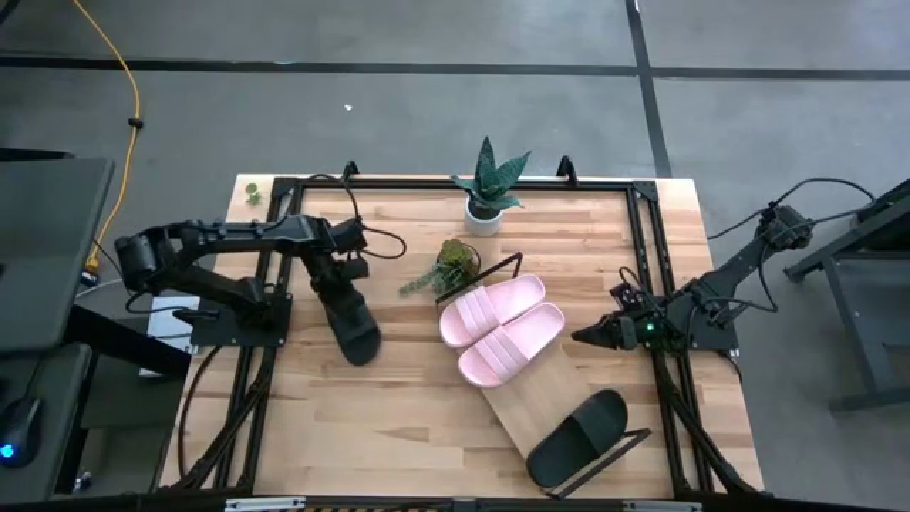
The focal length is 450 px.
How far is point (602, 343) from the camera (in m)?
0.805
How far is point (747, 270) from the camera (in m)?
0.805
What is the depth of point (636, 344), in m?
0.740
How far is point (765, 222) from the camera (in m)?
0.863
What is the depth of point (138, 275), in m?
0.665
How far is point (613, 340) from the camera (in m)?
0.786
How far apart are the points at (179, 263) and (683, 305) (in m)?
0.791
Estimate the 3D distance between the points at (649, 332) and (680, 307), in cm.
8.9
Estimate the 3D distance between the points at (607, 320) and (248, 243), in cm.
63.2
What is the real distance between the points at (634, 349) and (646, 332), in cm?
7.7
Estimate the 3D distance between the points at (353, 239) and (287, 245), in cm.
13.8
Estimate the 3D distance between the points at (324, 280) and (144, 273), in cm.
31.5
